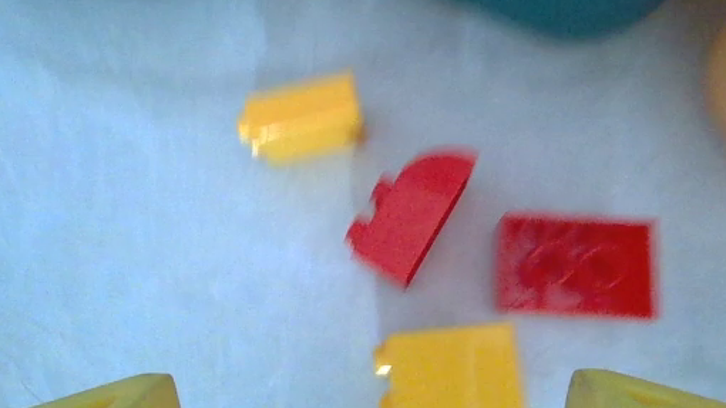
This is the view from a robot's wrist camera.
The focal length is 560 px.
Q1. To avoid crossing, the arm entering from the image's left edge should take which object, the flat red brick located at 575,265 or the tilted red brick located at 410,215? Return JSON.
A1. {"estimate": "the tilted red brick"}

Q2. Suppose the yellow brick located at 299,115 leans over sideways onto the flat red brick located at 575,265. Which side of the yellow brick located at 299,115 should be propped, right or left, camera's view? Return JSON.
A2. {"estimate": "right"}

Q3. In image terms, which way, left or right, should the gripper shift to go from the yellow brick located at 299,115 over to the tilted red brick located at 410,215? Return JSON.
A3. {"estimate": "right"}

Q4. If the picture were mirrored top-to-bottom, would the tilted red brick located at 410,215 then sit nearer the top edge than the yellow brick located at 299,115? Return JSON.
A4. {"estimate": "yes"}

